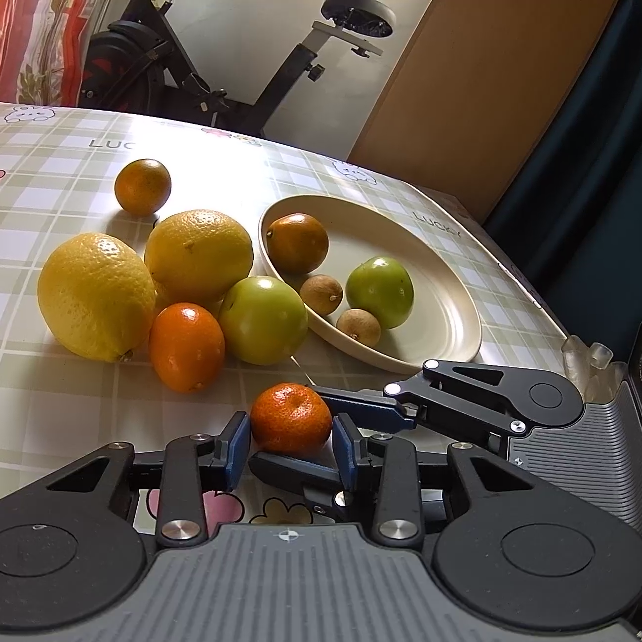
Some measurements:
After mirroring the image left-to-right, is the tangerine at pixel (185, 340) on the left or right side?
[1] right
[2] left
-> [1] right
If the plate at pixel (443, 324) had to be moved to sit on the centre marker, should it go right or left?
[1] left
[2] right
-> [1] left
